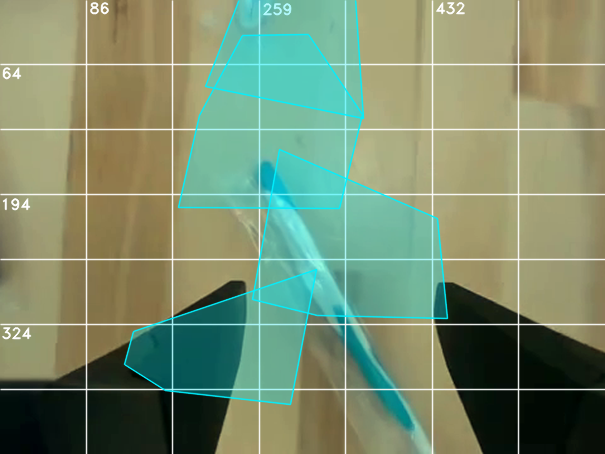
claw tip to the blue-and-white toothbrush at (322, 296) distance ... 5 cm
